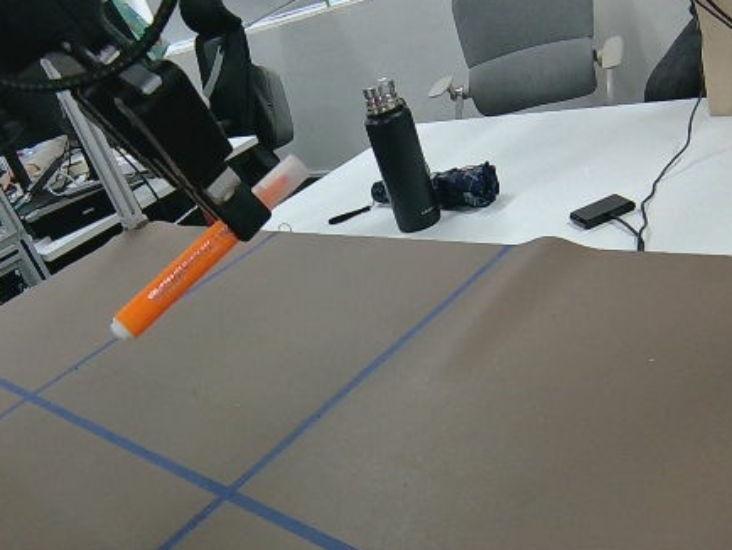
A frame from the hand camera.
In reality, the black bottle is 6.8 cm wide.
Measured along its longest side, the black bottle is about 22.4 cm.
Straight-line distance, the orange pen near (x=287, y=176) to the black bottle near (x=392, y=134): 79.3 cm.
